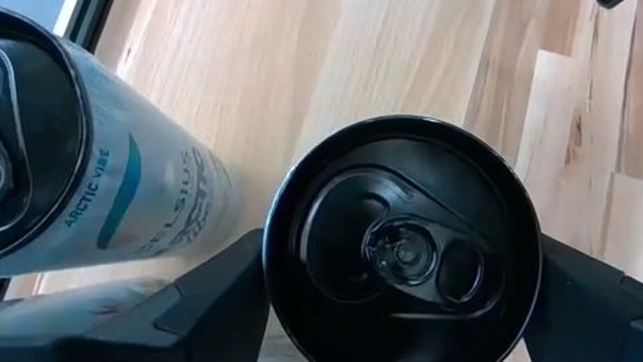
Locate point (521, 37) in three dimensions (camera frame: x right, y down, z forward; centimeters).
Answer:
(19.5, -14.0, 40.8)

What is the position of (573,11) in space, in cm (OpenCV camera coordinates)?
(25.1, -16.9, 41.1)

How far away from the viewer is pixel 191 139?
170mm

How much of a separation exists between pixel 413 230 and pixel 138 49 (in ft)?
0.74

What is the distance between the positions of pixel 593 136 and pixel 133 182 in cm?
41.9

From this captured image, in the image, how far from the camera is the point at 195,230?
0.17 meters

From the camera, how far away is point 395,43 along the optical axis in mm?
252

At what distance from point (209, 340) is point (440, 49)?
227 mm

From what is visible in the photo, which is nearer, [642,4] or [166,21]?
[166,21]

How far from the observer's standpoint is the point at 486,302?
0.09 m

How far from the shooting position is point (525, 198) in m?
0.08

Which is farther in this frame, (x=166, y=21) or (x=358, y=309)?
(x=166, y=21)

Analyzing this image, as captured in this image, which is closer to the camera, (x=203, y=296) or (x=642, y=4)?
(x=203, y=296)

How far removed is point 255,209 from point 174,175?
0.353 ft

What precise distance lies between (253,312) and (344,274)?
2.0cm

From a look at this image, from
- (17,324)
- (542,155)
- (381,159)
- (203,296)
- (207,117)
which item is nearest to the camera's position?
(203,296)

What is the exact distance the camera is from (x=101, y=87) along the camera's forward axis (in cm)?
9.6

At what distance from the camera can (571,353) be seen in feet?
0.24

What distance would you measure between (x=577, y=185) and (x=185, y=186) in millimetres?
372

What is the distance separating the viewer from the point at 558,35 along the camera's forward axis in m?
0.41

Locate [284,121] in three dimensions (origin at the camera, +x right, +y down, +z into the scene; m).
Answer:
(-0.021, -0.034, 0.246)

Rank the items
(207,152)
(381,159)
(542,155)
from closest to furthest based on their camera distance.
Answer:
1. (381,159)
2. (207,152)
3. (542,155)

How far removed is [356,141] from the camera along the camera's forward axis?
91mm
